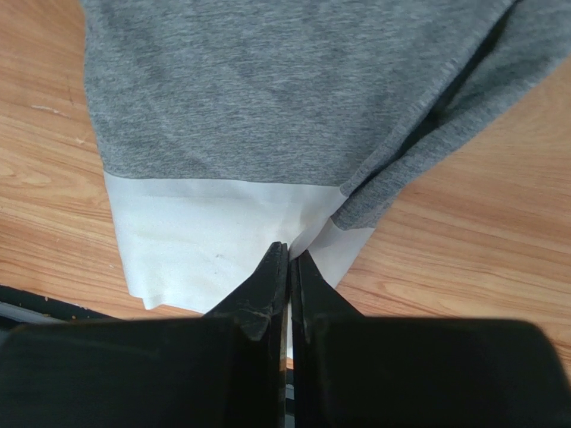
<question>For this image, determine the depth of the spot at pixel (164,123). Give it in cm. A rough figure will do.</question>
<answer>Looks like 16cm.</answer>
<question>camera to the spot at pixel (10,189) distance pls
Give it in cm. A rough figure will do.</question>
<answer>Somewhere near 20cm.</answer>
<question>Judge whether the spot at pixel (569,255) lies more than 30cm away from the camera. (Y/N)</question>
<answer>N</answer>
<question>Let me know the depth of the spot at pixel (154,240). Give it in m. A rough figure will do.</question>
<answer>It's 0.19m away.</answer>
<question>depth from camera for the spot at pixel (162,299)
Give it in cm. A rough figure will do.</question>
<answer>21cm, roughly.</answer>
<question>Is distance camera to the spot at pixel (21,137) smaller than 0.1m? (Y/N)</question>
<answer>N</answer>
